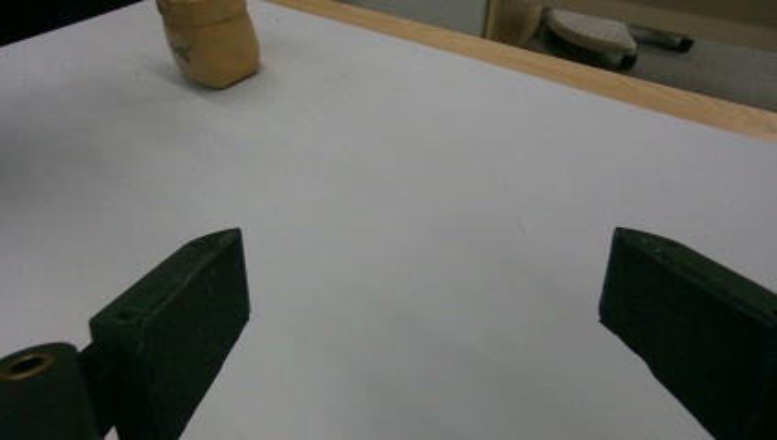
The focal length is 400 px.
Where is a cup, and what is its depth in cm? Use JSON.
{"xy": [209, 43], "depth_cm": 33.6}
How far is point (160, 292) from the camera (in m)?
0.066
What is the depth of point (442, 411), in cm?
17.4
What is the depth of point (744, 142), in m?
0.302
